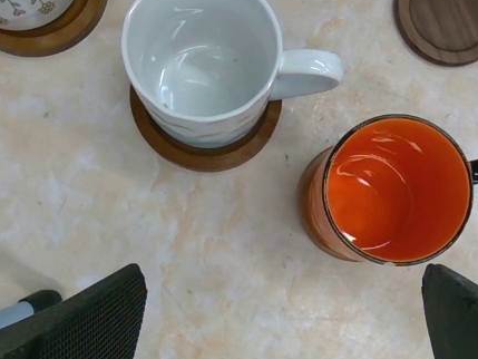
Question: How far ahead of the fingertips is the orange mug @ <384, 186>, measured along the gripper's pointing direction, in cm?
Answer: 16.7 centimetres.

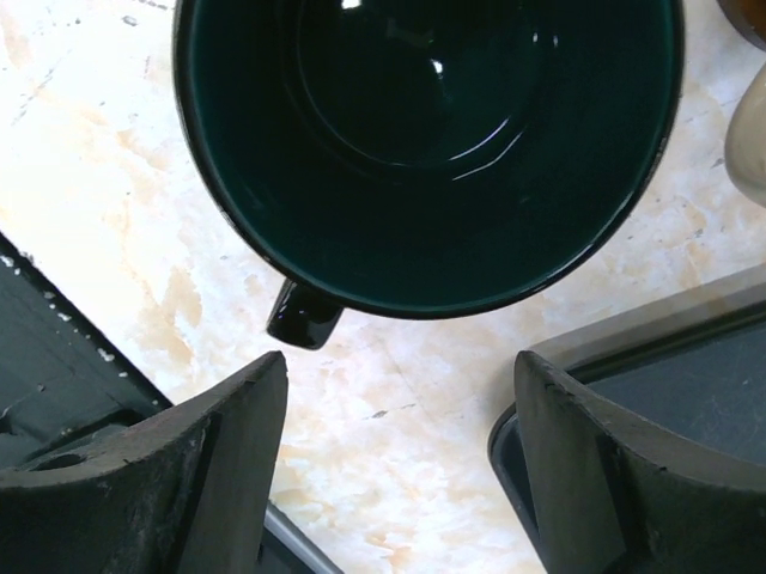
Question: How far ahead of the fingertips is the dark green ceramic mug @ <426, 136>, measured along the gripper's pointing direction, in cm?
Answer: 7.4 centimetres.

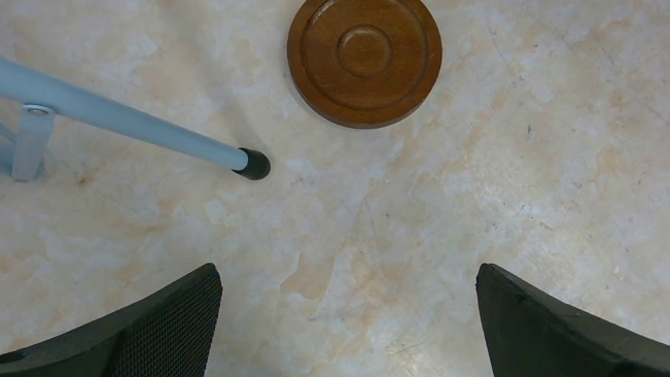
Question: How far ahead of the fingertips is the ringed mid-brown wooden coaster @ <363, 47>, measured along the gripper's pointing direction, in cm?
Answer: 21.7 centimetres.

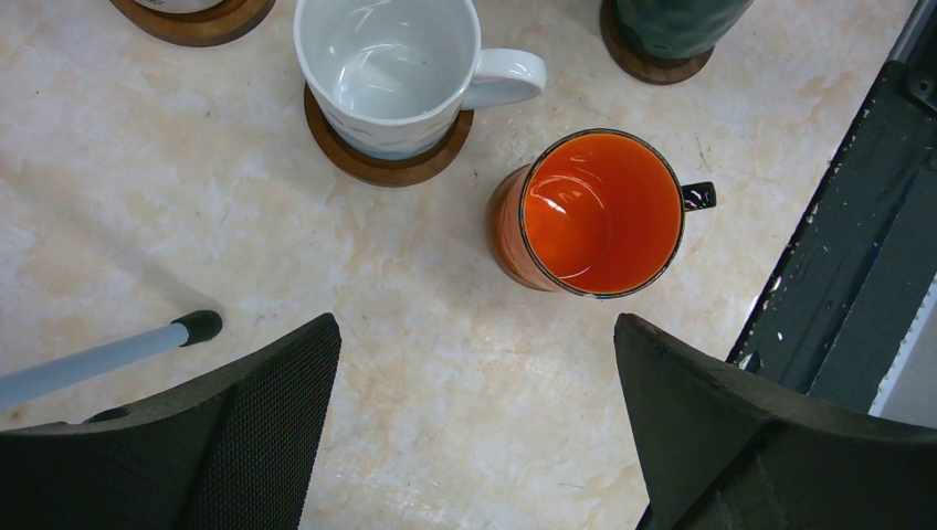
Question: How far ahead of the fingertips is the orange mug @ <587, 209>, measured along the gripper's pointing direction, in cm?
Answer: 16.0 centimetres.

